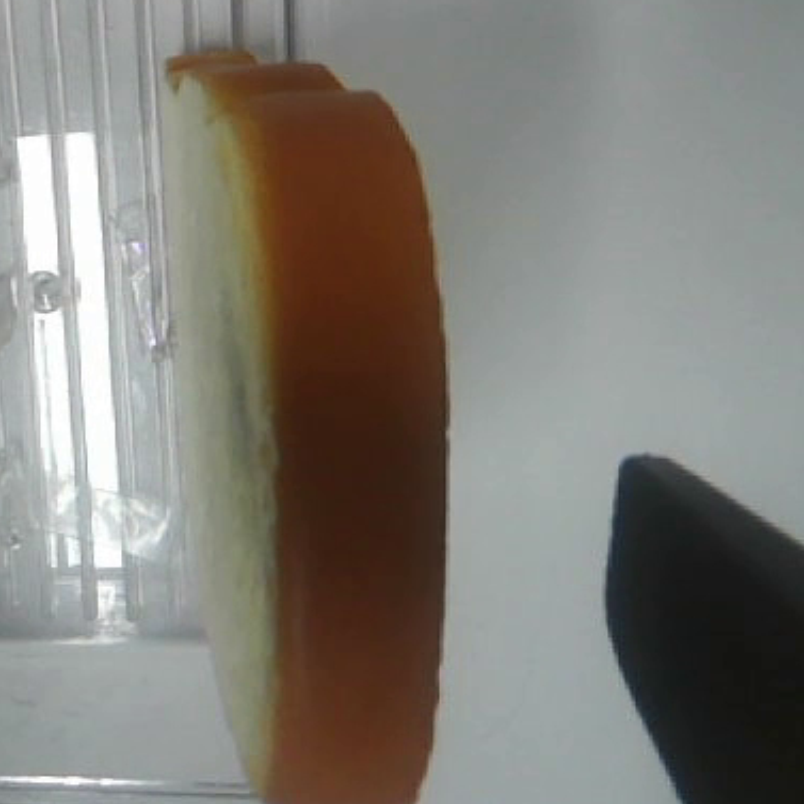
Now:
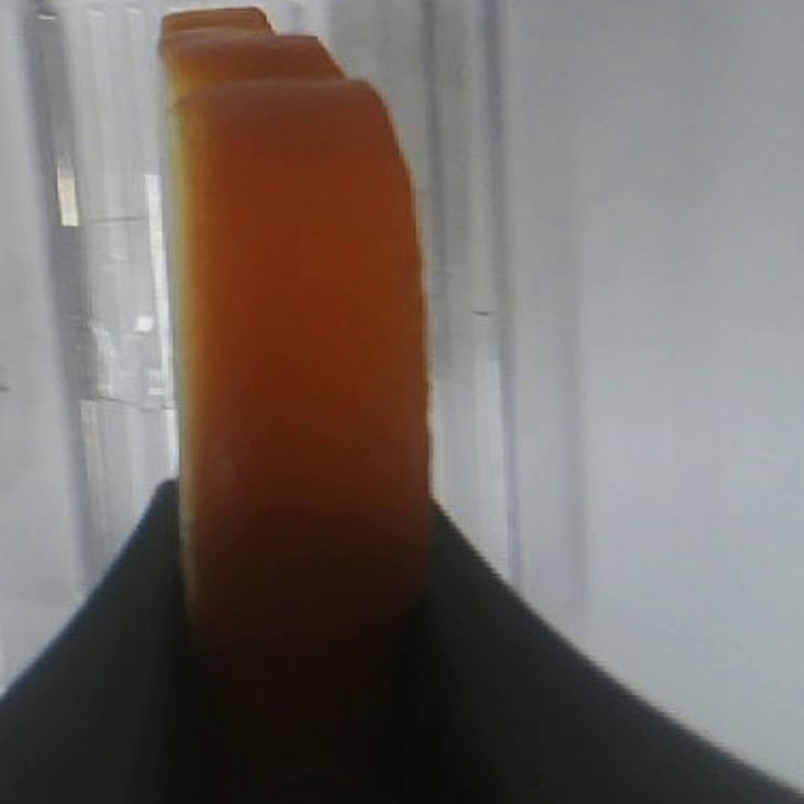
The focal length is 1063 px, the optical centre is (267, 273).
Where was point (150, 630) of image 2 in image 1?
on the gripper
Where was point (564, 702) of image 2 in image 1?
on the gripper
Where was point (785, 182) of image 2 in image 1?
[591, 156]
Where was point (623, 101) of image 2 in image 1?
[427, 72]
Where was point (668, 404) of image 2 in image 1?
[481, 388]
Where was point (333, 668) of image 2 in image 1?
moved
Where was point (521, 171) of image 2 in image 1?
hidden
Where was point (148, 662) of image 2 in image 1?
on the gripper
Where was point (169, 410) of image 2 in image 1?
out of view
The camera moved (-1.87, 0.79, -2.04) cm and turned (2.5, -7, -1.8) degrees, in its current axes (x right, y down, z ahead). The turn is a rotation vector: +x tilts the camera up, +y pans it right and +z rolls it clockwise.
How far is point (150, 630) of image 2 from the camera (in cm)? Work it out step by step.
Match in image 1: it moves with the camera, so can't triangulate
Depth by eye ≈ 8.5 cm
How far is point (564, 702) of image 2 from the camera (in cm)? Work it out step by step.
Match in image 1: it moves with the camera, so can't triangulate
Depth by eye ≈ 7.3 cm
